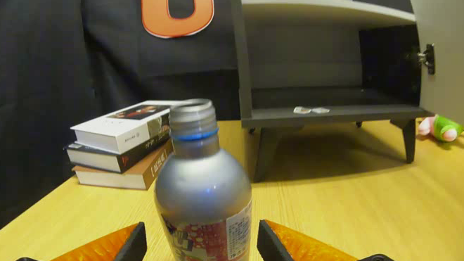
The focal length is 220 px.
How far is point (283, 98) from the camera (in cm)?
41.4
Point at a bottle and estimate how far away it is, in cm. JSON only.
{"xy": [202, 204], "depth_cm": 11.2}
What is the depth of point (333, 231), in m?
0.228
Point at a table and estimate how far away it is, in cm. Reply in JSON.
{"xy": [391, 204], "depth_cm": 24.0}
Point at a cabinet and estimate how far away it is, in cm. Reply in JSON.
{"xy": [322, 48], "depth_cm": 47.2}
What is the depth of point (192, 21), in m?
0.681
